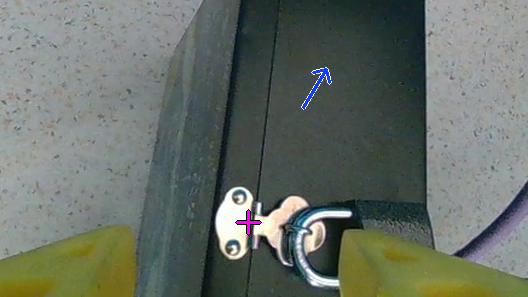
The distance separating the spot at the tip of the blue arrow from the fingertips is ten centimetres.
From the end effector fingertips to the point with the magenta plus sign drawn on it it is six centimetres.
